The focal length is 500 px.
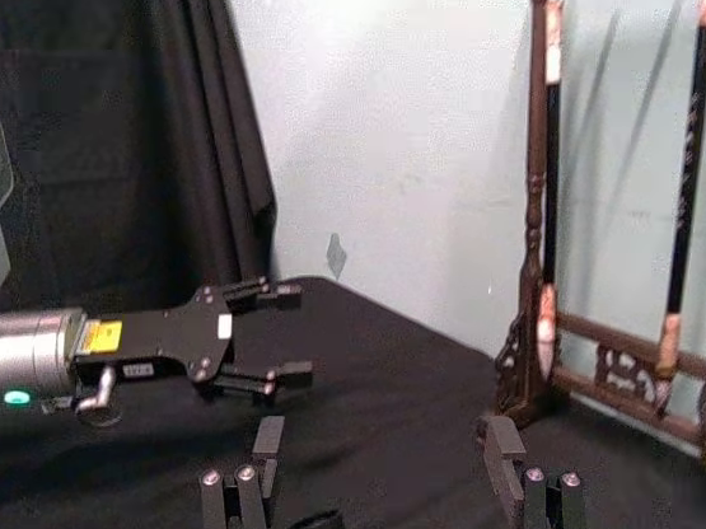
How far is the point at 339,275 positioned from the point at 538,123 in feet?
1.70

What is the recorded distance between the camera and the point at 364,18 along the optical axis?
0.59m

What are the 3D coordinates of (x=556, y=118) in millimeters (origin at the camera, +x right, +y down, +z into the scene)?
(129, -92, 315)

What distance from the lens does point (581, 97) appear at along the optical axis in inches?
14.75

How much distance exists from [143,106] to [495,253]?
0.68 meters

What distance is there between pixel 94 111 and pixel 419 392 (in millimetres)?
715

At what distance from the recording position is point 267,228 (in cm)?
101.9

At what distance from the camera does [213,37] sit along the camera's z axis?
886 mm

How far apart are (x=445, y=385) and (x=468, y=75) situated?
0.977 ft

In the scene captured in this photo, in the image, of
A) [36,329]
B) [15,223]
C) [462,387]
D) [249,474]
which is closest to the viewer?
[249,474]

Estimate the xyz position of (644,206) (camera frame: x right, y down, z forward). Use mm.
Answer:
(210, -42, 354)

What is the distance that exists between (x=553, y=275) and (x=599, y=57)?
0.527ft

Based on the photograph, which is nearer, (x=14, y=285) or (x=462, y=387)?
(x=462, y=387)

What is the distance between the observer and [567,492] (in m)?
0.13

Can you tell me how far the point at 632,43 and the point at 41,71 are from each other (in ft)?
2.71

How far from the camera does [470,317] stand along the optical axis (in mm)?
551

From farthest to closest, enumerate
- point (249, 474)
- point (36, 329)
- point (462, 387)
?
point (462, 387), point (36, 329), point (249, 474)

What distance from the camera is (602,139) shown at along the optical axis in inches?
14.52

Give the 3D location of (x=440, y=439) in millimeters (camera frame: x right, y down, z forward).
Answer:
(72, 144, 408)

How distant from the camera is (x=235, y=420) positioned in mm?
466

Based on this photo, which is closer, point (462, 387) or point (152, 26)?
point (462, 387)

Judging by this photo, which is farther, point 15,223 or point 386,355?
point 15,223

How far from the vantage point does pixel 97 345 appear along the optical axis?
32.0 centimetres
